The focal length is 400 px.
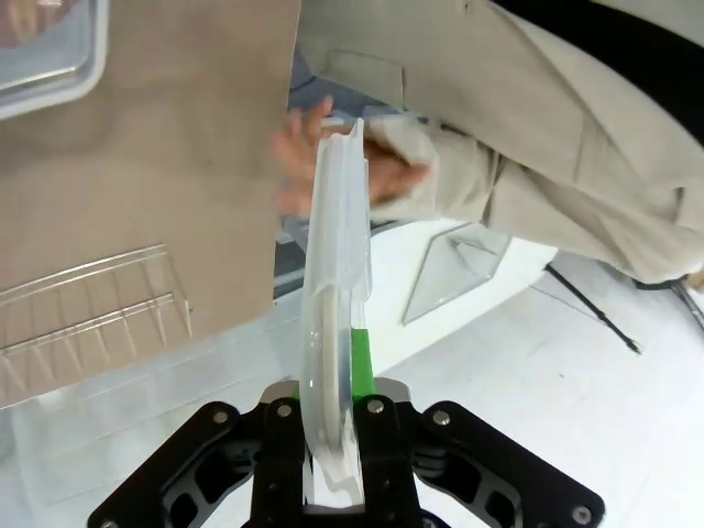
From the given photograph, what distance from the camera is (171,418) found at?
57.27 inches

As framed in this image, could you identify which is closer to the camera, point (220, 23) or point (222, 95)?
point (220, 23)

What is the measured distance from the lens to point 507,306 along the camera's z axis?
2.256m

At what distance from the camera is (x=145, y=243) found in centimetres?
44.5

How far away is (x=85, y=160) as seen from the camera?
0.334m

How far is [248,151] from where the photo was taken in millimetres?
455

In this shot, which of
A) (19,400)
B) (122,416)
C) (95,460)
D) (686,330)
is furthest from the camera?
(686,330)

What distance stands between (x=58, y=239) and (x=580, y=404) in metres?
2.218

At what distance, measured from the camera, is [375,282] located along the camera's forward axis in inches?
32.26

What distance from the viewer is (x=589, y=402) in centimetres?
180.0

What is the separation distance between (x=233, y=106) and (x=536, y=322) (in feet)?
7.287

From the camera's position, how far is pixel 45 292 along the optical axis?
1.259 feet

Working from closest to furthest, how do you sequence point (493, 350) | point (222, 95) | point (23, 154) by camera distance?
point (23, 154)
point (222, 95)
point (493, 350)

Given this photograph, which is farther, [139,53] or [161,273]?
[161,273]

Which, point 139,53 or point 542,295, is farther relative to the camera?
point 542,295

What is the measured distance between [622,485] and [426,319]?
4.980 ft

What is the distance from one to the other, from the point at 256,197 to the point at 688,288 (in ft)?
11.521

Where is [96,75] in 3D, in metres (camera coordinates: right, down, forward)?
(-0.206, -0.158, 0.248)

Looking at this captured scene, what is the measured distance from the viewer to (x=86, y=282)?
0.416m

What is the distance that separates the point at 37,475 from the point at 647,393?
317.7cm

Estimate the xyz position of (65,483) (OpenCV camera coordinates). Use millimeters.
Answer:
(-1119, 832, 1112)

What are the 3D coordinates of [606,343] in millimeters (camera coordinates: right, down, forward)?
(1610, 457, 2131)

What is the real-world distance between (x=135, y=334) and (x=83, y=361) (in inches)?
3.75
